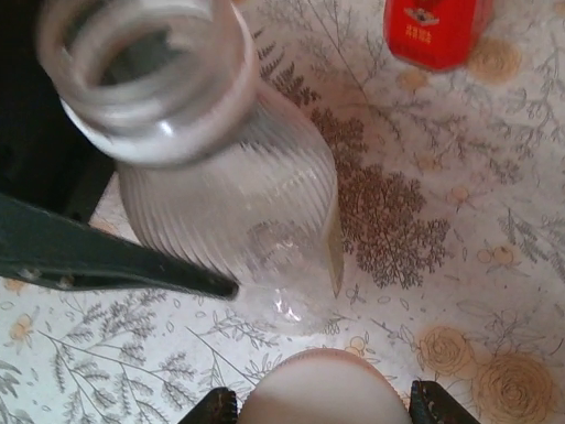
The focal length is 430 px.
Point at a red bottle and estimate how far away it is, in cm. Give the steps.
Location: (433, 30)
Endpoints: (384, 32), (481, 32)
Apparent size = 481 − 384 = 97 px
Actual size ≈ 6.3 cm
Depth = focal length × actual size / apparent size = 430 × 6.3 / 97 = 27.9 cm
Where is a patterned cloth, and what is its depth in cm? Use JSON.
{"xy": [503, 228], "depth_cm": 25.9}
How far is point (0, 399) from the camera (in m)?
0.269
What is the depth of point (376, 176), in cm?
28.0
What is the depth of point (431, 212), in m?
0.268
